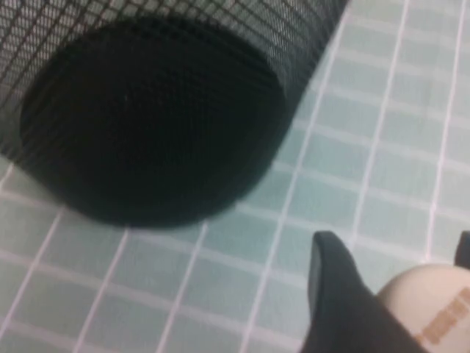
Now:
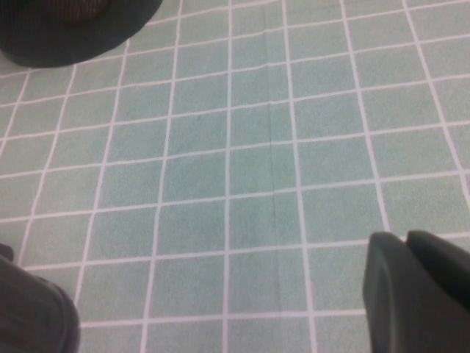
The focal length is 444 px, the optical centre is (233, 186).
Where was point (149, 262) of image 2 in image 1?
out of view
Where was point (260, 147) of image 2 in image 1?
out of view
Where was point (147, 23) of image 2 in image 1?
[238, 208]
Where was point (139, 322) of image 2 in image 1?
out of view
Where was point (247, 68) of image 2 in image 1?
out of view
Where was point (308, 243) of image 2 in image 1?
out of view
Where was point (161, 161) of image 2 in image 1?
out of view
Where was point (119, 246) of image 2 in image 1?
out of view
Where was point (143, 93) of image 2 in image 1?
[205, 341]
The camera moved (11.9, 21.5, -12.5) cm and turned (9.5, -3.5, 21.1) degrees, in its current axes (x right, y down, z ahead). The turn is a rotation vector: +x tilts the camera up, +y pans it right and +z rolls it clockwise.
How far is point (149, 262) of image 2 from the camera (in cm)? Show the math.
In image 1: out of view, so can't triangulate
Depth ~ 29.4 cm
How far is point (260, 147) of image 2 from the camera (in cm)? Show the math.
In image 1: out of view, so can't triangulate
Depth ~ 32.4 cm
